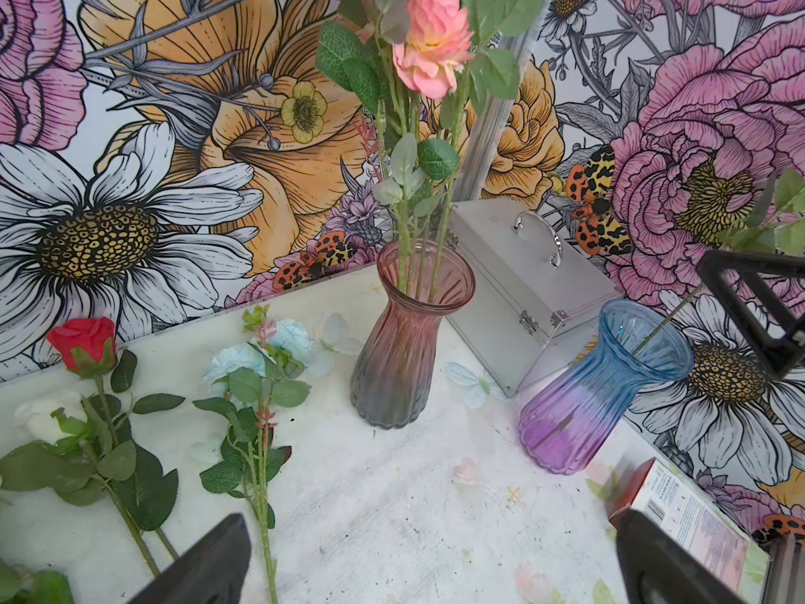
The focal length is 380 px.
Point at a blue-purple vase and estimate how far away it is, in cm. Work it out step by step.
Position in the image: (603, 393)
Endpoints: (545, 468), (663, 317)
Size in pixels = sqrt((663 - 545)**2 + (468 - 317)**2) = 192 px
Actual size ~ 22.9 cm
Depth = focal length * actual size / size in pixels = 380 * 22.9 / 192 = 45.3 cm
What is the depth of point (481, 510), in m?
0.45
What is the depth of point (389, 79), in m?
0.26
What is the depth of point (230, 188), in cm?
45.1
